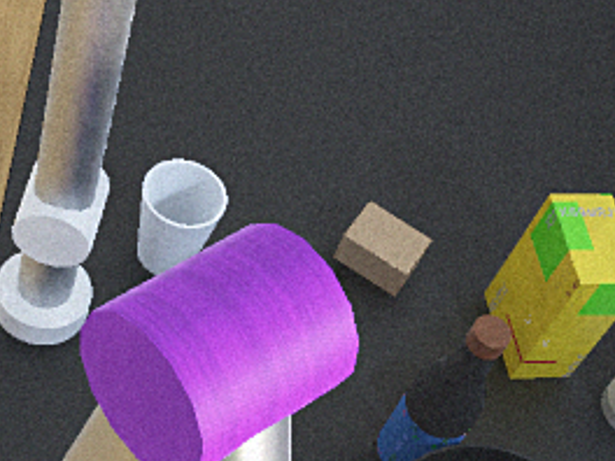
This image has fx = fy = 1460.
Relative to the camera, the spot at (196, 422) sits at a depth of 58 cm.
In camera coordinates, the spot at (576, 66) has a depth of 166 cm.
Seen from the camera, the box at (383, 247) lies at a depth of 138 cm.
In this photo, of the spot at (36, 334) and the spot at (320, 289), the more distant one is the spot at (36, 334).
